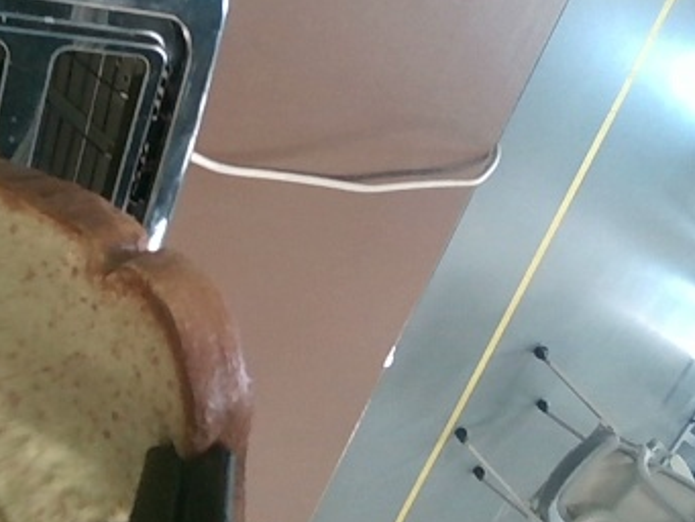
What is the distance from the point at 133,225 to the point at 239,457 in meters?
0.057

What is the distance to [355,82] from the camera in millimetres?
633

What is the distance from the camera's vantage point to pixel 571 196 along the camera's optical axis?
3.271 meters

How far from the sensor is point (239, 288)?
2.209ft

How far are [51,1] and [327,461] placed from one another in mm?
797

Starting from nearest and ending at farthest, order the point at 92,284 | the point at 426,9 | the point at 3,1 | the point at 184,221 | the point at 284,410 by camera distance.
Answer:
1. the point at 92,284
2. the point at 3,1
3. the point at 184,221
4. the point at 426,9
5. the point at 284,410

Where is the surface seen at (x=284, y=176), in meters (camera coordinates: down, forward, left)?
(-0.068, 0.630, 0.051)

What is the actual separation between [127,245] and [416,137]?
583 mm

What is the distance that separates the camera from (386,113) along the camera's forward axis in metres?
0.681

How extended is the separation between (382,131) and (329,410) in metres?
0.351

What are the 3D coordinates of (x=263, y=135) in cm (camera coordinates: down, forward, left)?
(-9.6, 59.5, 6.4)

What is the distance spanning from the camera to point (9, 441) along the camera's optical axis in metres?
0.191

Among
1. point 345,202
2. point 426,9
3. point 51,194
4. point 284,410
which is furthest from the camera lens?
point 284,410

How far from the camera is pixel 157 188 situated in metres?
0.304

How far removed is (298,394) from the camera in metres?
0.833

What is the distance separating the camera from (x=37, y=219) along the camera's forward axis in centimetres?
17.5

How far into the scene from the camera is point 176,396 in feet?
0.494

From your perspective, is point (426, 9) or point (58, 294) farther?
point (426, 9)

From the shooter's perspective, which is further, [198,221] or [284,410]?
[284,410]

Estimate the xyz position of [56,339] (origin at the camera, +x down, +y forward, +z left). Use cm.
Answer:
(1.8, 17.4, 6.6)

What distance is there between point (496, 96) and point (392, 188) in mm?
153

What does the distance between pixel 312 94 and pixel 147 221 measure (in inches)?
12.65

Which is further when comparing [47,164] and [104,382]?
[47,164]
